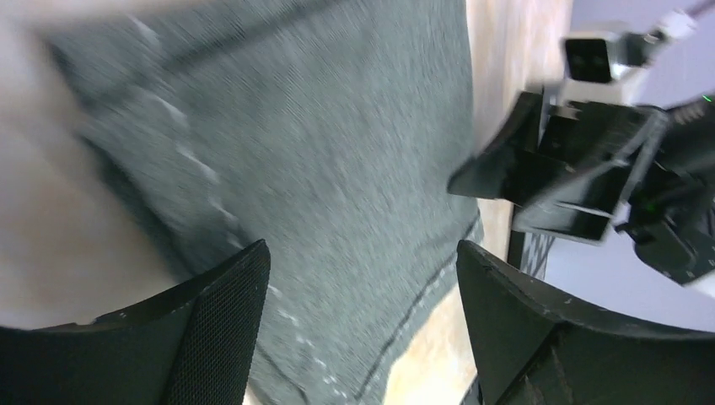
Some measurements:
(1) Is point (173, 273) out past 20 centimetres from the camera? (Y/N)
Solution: N
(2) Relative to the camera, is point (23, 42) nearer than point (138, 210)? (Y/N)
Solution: Y
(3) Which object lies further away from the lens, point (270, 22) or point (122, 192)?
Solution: point (270, 22)
